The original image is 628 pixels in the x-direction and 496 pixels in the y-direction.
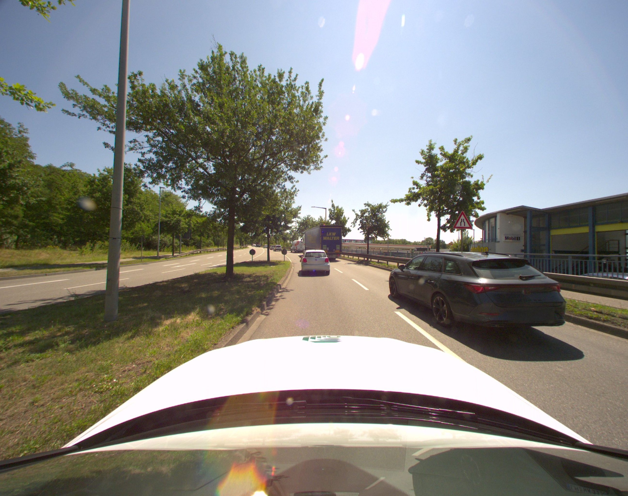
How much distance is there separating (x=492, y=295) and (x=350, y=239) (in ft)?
215

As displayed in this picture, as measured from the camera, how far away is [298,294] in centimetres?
779

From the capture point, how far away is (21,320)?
4.63 m

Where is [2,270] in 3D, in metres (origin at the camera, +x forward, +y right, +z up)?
(15.52, -20.90, -1.55)

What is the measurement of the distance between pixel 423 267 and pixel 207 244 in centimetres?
7336

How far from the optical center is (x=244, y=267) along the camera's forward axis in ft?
58.0

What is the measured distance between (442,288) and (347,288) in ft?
15.3

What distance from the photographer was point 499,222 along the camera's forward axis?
22844mm

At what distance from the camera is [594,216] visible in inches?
682

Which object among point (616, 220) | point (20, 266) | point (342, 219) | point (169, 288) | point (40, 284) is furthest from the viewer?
point (342, 219)

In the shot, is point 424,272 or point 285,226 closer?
point 424,272

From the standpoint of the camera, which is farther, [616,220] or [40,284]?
[616,220]

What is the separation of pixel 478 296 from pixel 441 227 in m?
9.81

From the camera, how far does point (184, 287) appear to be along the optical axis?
338 inches

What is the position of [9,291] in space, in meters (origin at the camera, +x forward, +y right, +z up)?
(9.08, -11.92, -1.72)

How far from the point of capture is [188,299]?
6.61 meters

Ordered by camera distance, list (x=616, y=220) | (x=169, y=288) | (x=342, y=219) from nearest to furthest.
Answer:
1. (x=169, y=288)
2. (x=616, y=220)
3. (x=342, y=219)

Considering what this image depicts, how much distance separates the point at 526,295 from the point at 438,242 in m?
9.07

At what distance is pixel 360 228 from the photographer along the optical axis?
2493cm

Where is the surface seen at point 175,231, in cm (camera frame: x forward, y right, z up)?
(3042, -1847, 190)

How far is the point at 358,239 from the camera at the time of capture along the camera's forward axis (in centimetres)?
6899

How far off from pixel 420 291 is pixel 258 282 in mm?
6304
